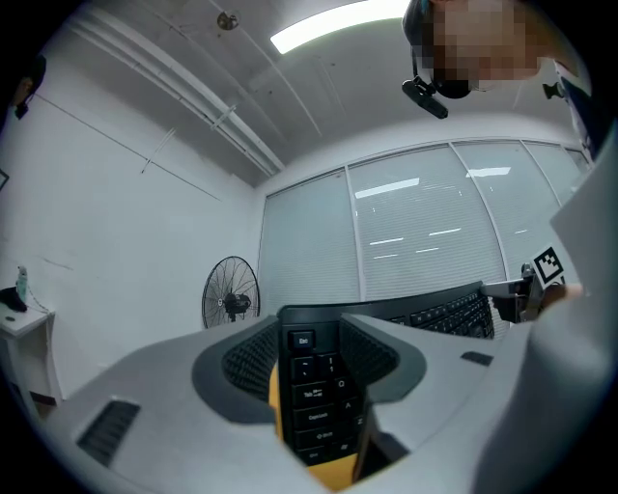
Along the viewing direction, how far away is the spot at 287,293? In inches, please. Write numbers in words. Forty-three inches
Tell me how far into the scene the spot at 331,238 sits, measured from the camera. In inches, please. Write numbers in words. Thirty-nine inches
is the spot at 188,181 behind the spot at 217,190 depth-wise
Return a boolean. False
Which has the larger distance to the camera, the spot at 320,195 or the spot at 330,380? The spot at 320,195
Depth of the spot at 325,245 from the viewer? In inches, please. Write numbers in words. Thirty-nine inches
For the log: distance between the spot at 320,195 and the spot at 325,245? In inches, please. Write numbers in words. Sixteen inches
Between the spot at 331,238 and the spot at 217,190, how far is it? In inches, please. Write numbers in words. Forty inches
